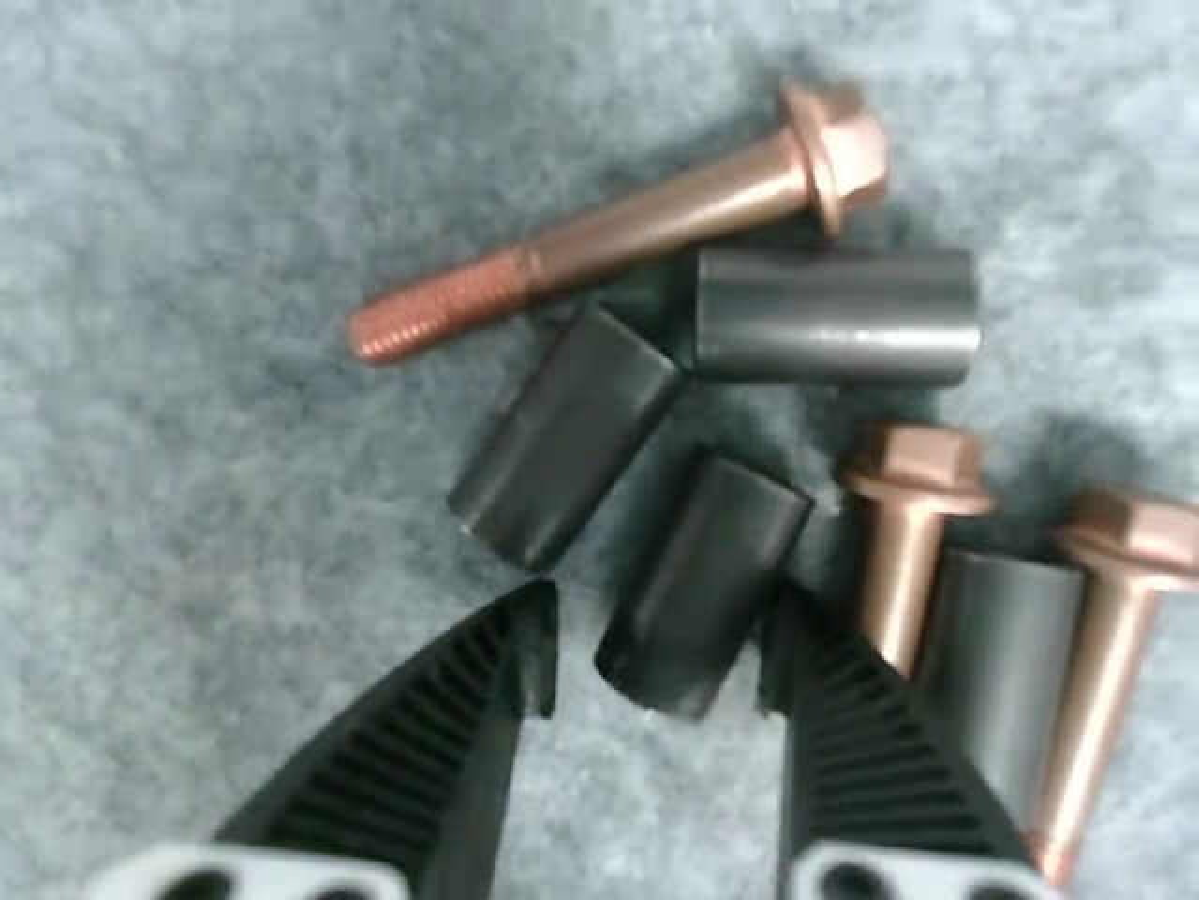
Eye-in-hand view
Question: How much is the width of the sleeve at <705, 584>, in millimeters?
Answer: 15 mm

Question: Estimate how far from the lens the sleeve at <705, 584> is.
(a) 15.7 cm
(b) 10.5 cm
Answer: b

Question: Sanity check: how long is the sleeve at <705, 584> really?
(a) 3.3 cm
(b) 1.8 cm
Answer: a

